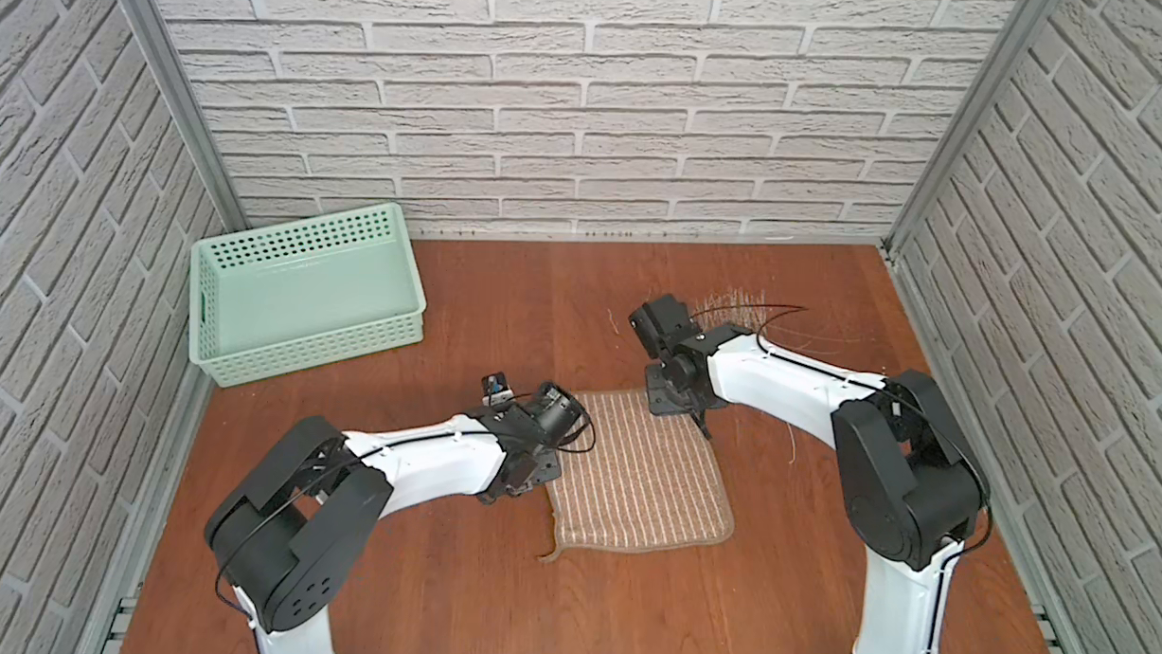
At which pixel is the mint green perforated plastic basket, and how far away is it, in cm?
(333, 287), 117.9 cm
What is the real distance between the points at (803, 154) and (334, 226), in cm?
79.1
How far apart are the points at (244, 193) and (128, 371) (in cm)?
39.5
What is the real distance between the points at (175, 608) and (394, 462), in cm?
51.4
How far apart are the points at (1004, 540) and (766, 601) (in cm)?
35.0
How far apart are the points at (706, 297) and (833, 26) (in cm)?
44.4
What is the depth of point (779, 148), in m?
1.127
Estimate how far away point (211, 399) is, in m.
1.022
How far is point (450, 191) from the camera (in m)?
1.197
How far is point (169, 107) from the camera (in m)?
1.022
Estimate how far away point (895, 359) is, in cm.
107.6
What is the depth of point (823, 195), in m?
1.203
